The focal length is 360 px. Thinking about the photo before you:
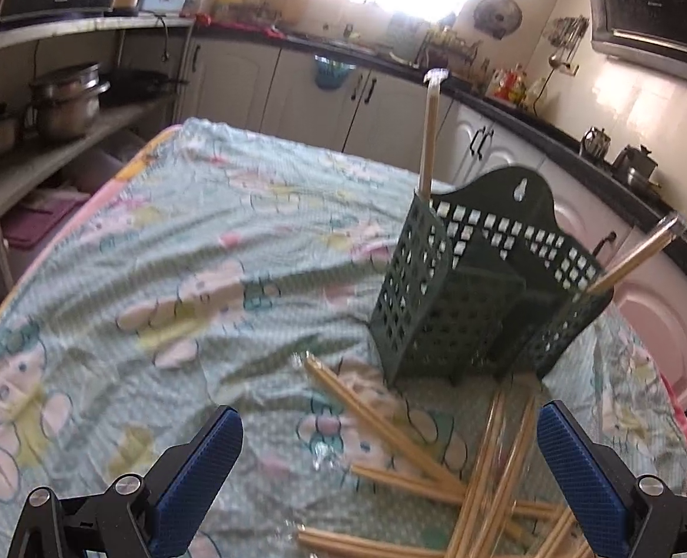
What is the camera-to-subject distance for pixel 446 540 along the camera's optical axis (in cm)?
16.3

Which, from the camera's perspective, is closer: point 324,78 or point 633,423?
point 633,423

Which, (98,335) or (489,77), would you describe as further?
(489,77)

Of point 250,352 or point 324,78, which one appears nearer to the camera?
point 250,352

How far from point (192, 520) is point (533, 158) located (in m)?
1.10

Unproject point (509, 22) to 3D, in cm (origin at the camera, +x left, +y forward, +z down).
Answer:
(-93.3, 162.7, -159.7)

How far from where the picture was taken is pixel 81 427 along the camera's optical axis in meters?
0.16

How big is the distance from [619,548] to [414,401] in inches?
8.03

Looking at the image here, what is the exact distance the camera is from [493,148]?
1.14 meters

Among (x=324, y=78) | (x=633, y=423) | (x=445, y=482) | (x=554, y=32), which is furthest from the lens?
(x=554, y=32)

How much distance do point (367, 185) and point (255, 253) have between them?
0.861 ft

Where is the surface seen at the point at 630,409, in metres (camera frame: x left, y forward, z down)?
(-0.323, 0.296, 0.143)

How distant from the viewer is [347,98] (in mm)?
1496

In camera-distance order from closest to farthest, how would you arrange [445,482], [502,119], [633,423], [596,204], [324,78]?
[445,482], [633,423], [596,204], [502,119], [324,78]

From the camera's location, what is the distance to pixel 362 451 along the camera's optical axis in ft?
0.66

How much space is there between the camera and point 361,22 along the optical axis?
5.586 feet

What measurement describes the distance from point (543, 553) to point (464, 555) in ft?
0.21

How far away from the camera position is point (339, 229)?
1.332 ft

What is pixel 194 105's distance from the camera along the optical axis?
1.45m

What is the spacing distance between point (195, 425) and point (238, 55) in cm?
161.8

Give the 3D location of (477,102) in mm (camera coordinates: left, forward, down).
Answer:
(-510, 1263, -720)

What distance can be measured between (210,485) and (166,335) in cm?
17.4

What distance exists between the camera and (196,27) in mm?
1216
